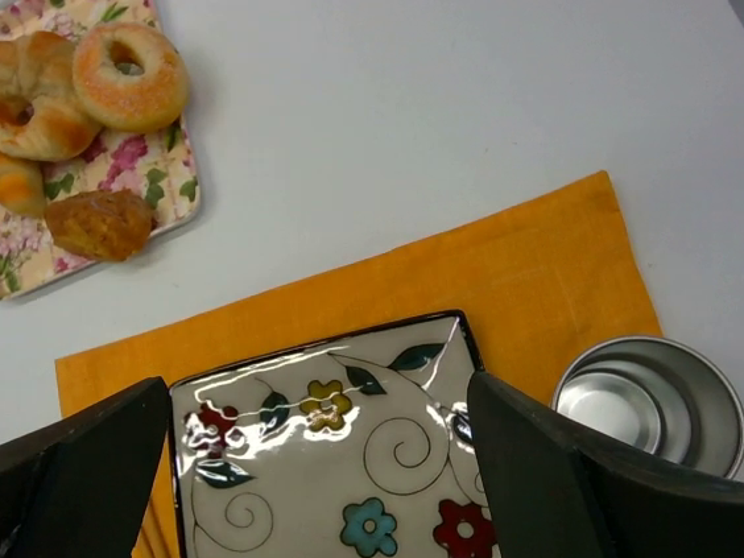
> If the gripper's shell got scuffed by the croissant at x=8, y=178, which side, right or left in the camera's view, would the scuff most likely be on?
left
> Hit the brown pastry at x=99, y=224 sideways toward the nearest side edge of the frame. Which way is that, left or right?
left
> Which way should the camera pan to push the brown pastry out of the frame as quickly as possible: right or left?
right
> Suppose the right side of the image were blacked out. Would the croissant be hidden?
no
